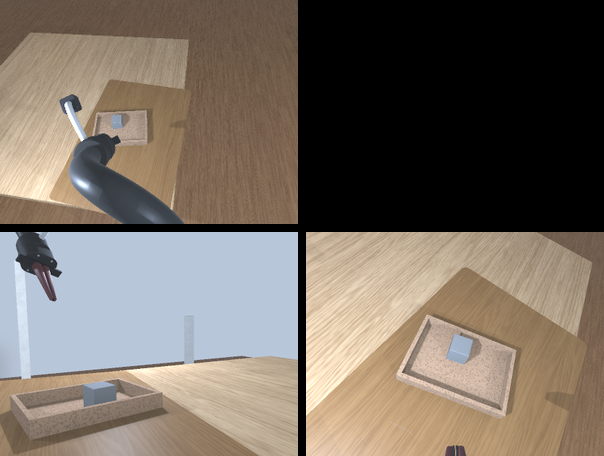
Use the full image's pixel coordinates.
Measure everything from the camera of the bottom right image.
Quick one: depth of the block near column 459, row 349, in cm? 38
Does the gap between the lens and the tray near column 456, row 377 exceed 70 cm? no
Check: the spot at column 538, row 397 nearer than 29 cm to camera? no
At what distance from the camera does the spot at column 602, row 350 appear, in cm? 159
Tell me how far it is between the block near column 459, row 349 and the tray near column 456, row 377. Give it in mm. 58
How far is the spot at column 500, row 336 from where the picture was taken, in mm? 468
